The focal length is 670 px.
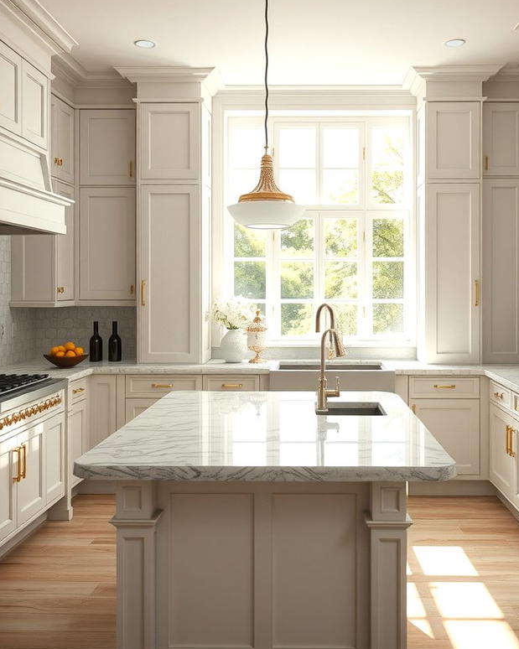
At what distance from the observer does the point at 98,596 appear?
3.18 metres

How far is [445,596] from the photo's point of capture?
3.18 meters

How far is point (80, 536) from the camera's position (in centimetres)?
400

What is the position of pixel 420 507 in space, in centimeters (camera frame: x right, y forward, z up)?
(107, 451, -122)

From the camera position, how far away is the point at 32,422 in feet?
12.2

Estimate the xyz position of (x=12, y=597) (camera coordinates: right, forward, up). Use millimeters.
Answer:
(-1161, 3194, -1280)

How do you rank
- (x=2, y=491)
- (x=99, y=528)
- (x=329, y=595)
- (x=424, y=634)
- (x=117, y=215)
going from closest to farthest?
1. (x=329, y=595)
2. (x=424, y=634)
3. (x=2, y=491)
4. (x=99, y=528)
5. (x=117, y=215)

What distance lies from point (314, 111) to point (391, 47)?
981mm

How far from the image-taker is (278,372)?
4.59 m

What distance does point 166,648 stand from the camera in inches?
92.1

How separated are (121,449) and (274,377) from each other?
95.7 inches

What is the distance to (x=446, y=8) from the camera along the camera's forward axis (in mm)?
3734

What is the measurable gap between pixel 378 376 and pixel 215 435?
2.34 m

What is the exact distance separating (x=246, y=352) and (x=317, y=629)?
2.84 meters

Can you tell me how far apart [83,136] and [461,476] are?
144 inches

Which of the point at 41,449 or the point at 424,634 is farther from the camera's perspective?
the point at 41,449

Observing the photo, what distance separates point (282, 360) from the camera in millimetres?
5204

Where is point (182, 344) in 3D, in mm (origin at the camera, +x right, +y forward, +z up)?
(-555, 4843, -141)

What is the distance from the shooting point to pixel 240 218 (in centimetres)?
268

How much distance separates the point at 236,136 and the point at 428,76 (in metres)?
1.55

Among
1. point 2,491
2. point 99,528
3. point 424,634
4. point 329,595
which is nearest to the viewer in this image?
point 329,595

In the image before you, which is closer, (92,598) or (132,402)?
(92,598)

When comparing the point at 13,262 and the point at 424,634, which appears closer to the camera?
the point at 424,634
